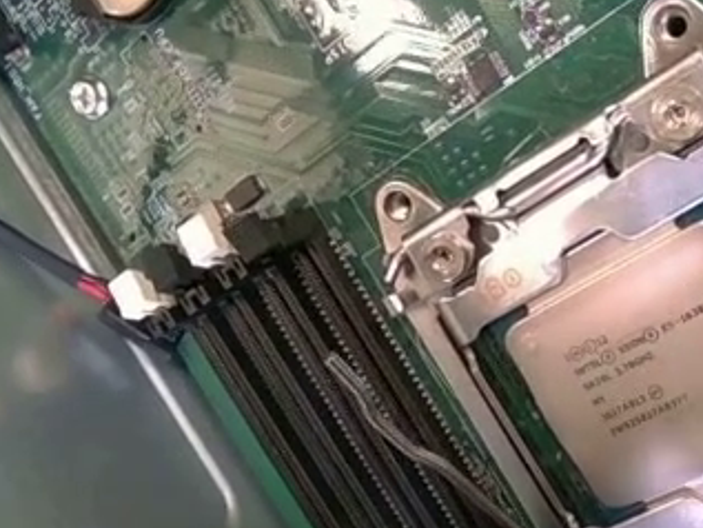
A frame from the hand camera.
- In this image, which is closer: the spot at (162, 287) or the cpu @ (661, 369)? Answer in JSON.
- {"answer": "cpu @ (661, 369)"}
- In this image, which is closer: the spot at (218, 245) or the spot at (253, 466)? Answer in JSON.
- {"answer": "spot at (218, 245)"}
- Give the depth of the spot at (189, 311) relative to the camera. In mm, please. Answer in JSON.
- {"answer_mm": 174}
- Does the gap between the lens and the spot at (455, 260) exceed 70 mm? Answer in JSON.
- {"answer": true}
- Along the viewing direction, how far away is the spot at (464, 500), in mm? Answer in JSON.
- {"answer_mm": 169}
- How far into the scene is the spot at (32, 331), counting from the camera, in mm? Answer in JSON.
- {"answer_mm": 175}
